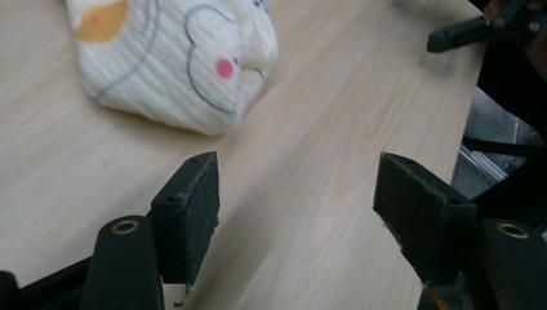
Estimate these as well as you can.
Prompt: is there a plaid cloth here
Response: no

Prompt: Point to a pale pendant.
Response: no pale pendant visible

